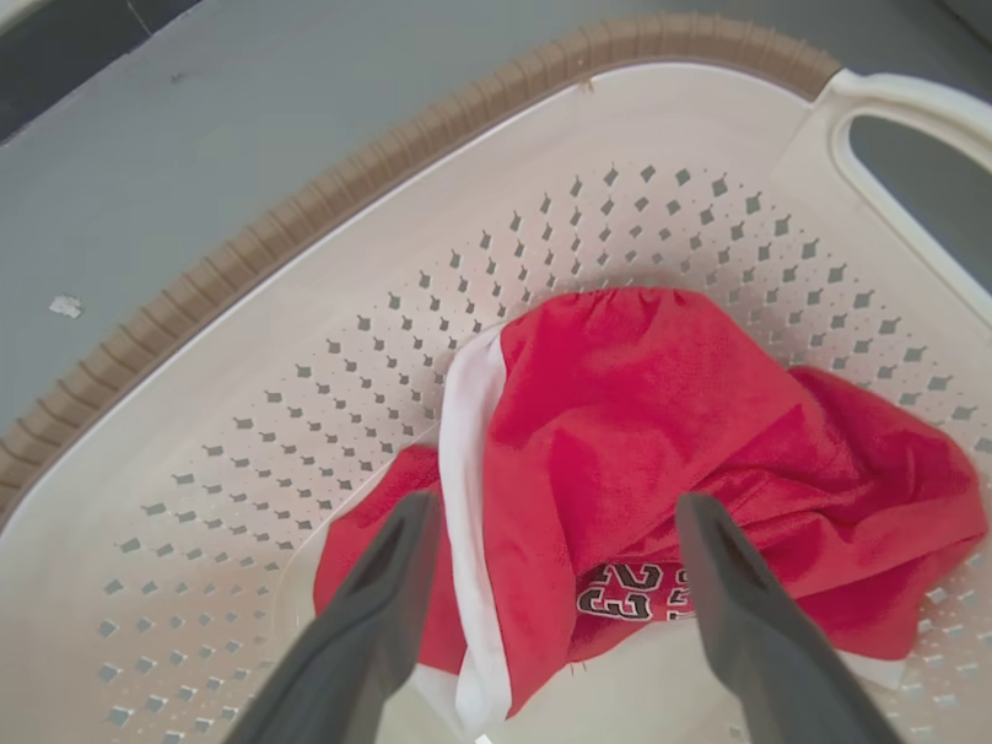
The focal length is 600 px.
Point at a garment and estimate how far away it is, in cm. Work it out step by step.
Location: (618, 403)
Endpoints: (325, 549), (949, 439)
Apparent span = √((949 − 325)² + (549 − 439)²) = 634 px
True span ≈ 25.4 cm
Depth = focal length × true span / apparent span = 600 × 25.4 / 634 = 24.0 cm
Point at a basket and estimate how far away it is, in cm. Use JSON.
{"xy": [640, 161], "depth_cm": 20.3}
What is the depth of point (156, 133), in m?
0.332
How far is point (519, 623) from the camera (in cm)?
22.9
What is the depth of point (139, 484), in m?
0.168
